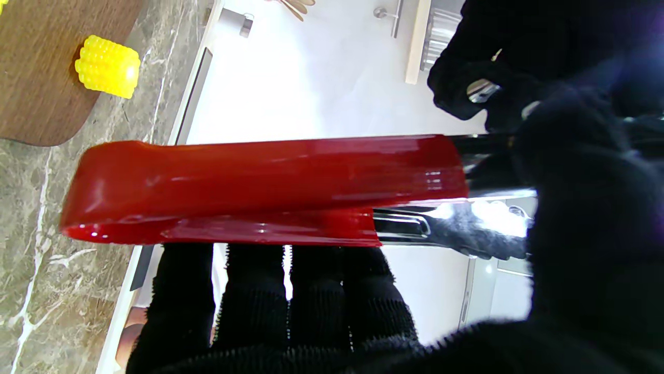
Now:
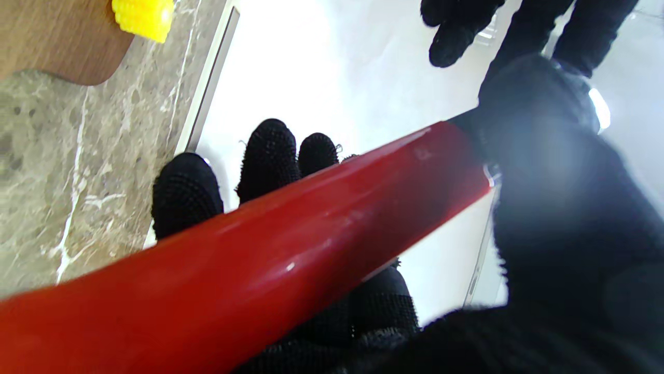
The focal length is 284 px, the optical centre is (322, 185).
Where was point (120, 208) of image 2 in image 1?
[90, 263]
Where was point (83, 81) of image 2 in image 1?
[45, 143]
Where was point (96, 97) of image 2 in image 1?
[61, 154]
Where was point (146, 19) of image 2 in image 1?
[110, 77]
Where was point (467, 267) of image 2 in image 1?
[456, 291]
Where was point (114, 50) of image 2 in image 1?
[78, 109]
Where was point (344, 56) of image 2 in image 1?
[317, 92]
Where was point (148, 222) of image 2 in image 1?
[123, 273]
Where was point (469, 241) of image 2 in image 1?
[455, 264]
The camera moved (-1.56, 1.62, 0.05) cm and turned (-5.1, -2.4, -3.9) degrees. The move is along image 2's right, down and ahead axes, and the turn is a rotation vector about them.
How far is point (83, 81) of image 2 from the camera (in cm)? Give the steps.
In image 1: (45, 143)
Lens distortion: small
With the camera's turn undone = (45, 143) rotated by (5.1, 2.4, 3.9) degrees = (66, 101)
Shift in y = 101 − 81 = 20 px
Pixels from centre = 101 − 185 = -84 px
Depth = (focal length × move down − pixels from centre × move ahead) ÷ shift = (284 × 1.62 − (-84) × 0.05) ÷ 20 = (460.08 − (-4.2)) ÷ 20 = 464.28 ÷ 20 = 23.2 cm
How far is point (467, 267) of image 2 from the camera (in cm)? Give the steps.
In image 1: (456, 291)
Lens distortion: small
With the camera's turn undone = (456, 291) rotated by (5.1, 2.4, 3.9) degrees = (460, 274)
Shift in x = 460 − 467 = -7 px, too small to triangulate
Depth ≈ 62.8 cm
